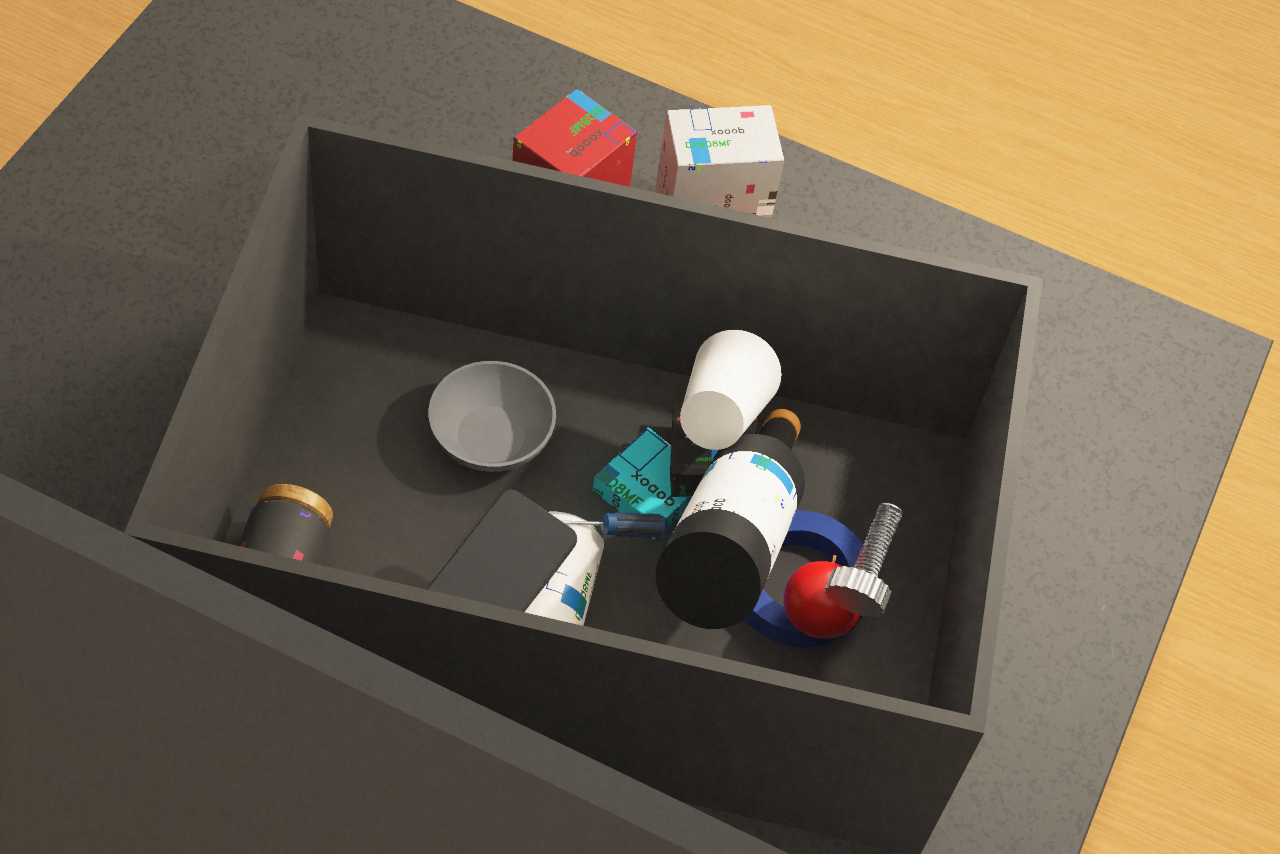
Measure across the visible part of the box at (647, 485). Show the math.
Actual size ≈ 5.9 cm
Opposite edges: (621, 512), (669, 463)
Size in pixels = √((669 - 621)² + (512 - 463)²) = 69 px
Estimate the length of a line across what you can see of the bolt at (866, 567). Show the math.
Actual size ≈ 9.0 cm
Opposite edges: (849, 611), (892, 504)
Size in pixels = √((892 - 849)² + (611 - 504)²) = 115 px
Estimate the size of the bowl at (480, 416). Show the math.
Actual size ≈ 10.5 cm
Opposite edges: (429, 416), (555, 416)
Size in pixels = 555 - 429 = 126 px
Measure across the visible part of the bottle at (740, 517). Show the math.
Actual size ≈ 7.4 cm
Opposite edges: (693, 494), (783, 539)
Size in pixels = √((783 - 693)² + (539 - 494)²) = 101 px
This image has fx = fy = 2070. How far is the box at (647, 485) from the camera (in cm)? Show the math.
Distance from the camera = focal length × actual size / size in pixels = 2070 × 5.9 / 69 = 177.0 cm
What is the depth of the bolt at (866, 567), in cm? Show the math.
Distance from the camera = focal length × actual size / size in pixels = 2070 × 9.0 / 115 = 162.0 cm
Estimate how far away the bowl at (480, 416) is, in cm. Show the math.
Distance from the camera = focal length × actual size / size in pixels = 2070 × 10.5 / 126 = 172.5 cm
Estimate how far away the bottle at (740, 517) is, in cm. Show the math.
Distance from the camera = focal length × actual size / size in pixels = 2070 × 7.4 / 101 = 151.7 cm
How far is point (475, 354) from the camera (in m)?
1.790
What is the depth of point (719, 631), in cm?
166.0
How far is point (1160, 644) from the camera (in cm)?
256.1
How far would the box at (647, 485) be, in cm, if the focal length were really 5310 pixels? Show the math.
Distance from the camera = focal length × actual size / size in pixels = 5310 × 5.9 / 69 = 454.0 cm
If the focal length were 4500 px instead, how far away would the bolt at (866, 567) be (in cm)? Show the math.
Distance from the camera = focal length × actual size / size in pixels = 4500 × 9.0 / 115 = 352.2 cm
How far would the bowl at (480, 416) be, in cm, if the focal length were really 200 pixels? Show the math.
Distance from the camera = focal length × actual size / size in pixels = 200 × 10.5 / 126 = 16.7 cm
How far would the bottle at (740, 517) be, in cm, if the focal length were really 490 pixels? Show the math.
Distance from the camera = focal length × actual size / size in pixels = 490 × 7.4 / 101 = 35.9 cm
